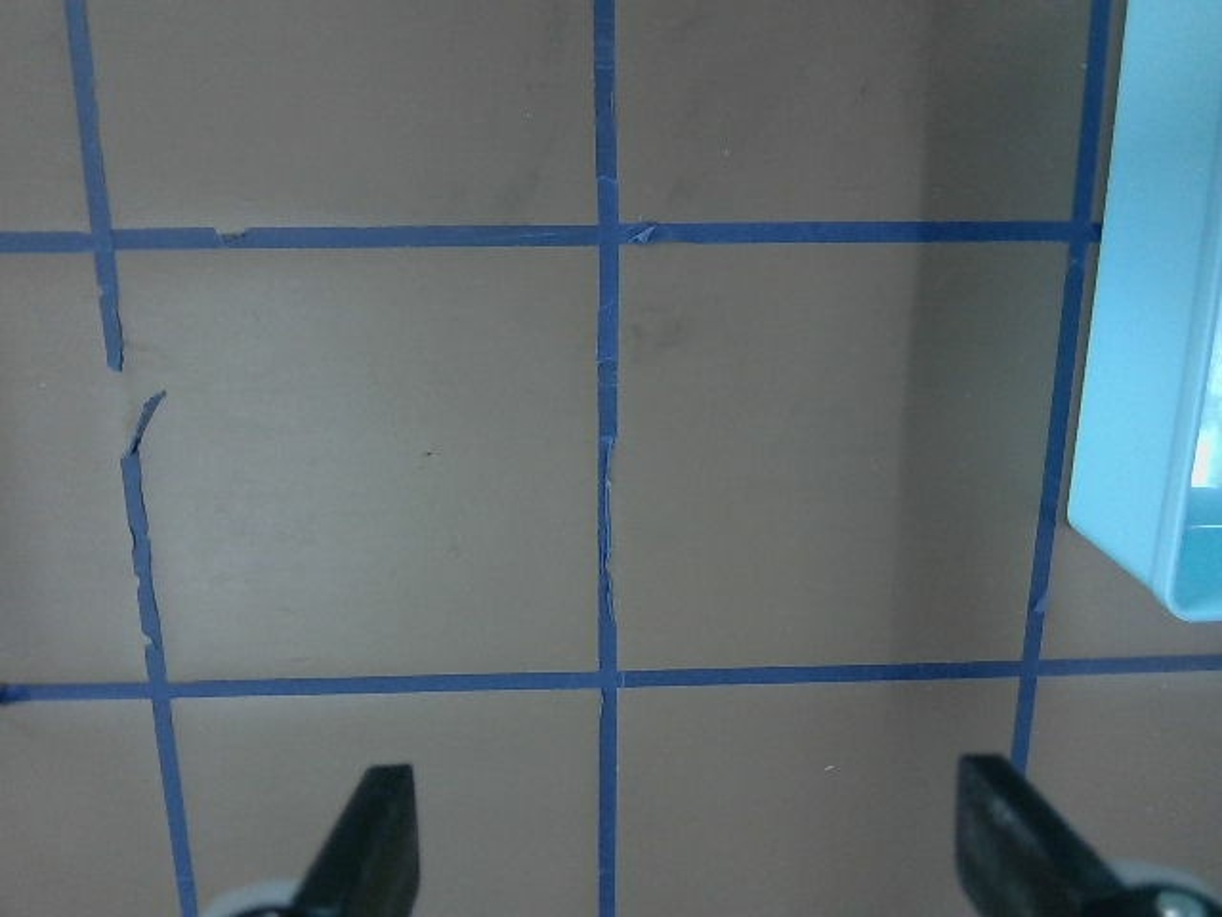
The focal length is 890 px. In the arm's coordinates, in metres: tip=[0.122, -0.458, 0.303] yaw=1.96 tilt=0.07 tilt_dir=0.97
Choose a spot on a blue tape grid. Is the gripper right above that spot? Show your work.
Blue tape grid: pixel (608, 234)
Where the gripper would land: (616, 469)
Offset right in the picture ≈ -0.002 m
Offset up in the picture ≈ 0.120 m
Picture right, in the arm's axes = (cos(yaw), sin(yaw)) = (cos(1.96), sin(1.96)) = (-0.379, 0.925)
Picture up, in the arm's axes = (-sin(yaw), cos(yaw)) = (-0.925, -0.379)
Move = offset right × picture right + offset up × picture up = -0.002 × (-0.379, 0.925) + 0.120 × (-0.925, -0.379) = (-0.110, -0.047) m
New position = tip + move = (0.122, -0.458) + (-0.110, -0.047) = (0.012, -0.505) m
Distance to move = √((-0.110)² + (-0.047)²) = 0.120 m
Lined up (within 0.02 m)? 0.120 ≥ 0.02, so no
